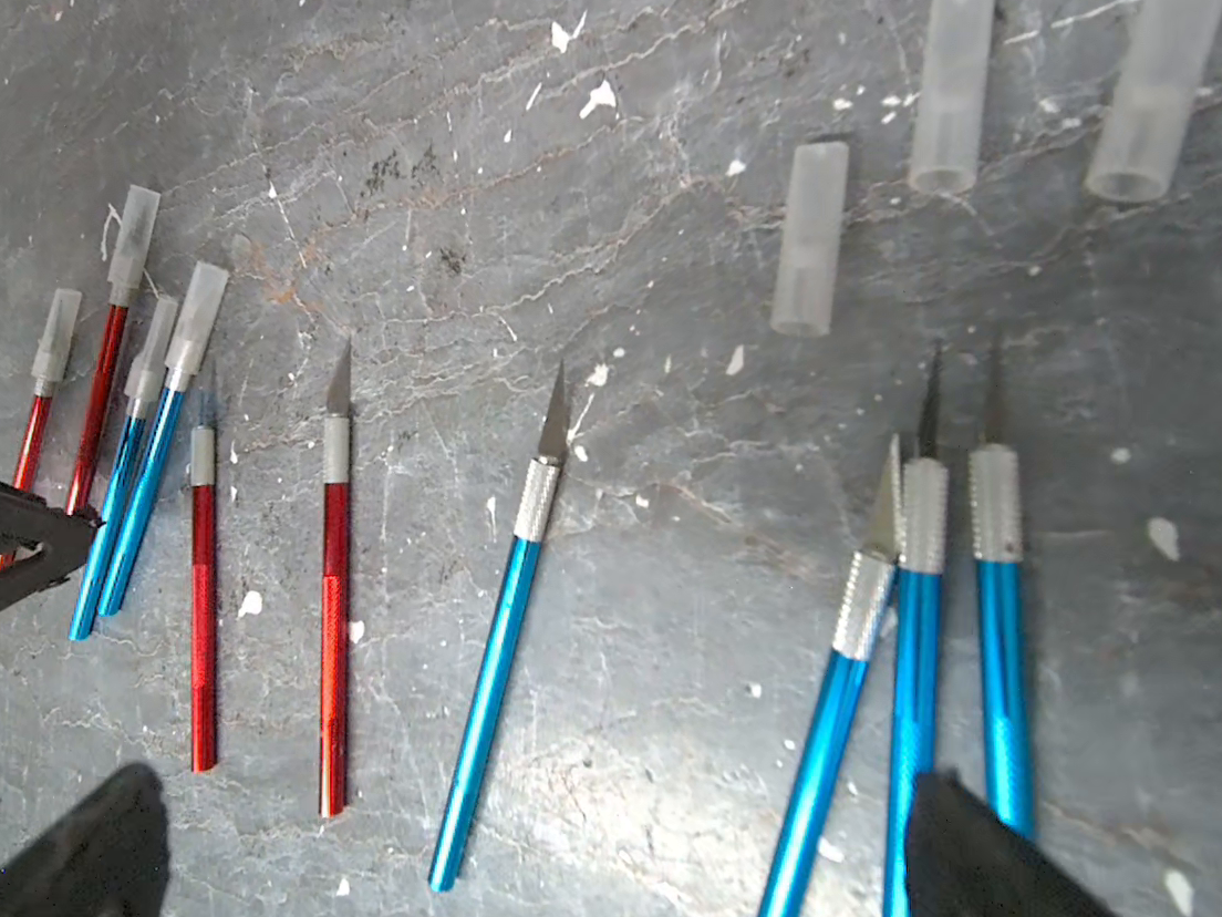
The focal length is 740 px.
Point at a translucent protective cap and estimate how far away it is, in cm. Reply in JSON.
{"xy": [808, 264], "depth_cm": 16.3}
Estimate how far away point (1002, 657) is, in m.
0.142
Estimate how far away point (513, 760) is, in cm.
20.3
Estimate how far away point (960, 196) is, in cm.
15.8
